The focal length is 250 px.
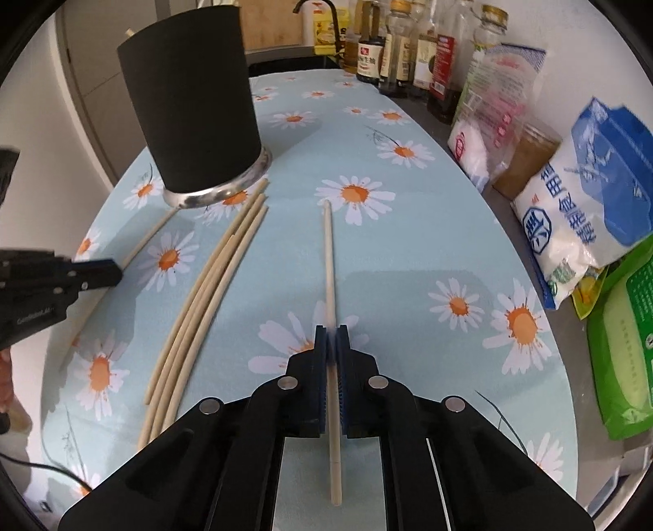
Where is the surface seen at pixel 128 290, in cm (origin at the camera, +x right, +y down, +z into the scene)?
(-15.2, 1.4, 15.0)

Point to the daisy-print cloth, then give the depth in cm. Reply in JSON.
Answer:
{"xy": [408, 253], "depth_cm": 16.2}

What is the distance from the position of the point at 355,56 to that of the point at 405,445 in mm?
685

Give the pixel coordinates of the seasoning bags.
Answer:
(584, 217)

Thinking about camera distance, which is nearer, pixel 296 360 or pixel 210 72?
pixel 296 360

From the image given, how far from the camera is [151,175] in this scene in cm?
24.0

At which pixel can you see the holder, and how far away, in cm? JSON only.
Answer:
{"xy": [192, 110], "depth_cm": 13.5}

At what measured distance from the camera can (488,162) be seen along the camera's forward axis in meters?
0.183

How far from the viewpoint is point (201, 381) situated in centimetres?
11.7

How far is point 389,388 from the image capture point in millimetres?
71

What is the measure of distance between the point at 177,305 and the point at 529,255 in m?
0.270

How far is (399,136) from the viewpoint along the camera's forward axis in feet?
0.854

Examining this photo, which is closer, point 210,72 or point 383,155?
point 210,72

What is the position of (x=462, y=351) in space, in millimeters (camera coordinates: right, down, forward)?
(77, 45, 123)

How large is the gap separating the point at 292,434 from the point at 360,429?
0.021 m

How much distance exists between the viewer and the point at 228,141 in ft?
0.569

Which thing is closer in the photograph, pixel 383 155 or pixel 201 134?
pixel 201 134

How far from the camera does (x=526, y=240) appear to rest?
0.555 feet

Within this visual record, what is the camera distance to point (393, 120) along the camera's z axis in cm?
28.7

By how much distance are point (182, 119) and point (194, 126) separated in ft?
0.037
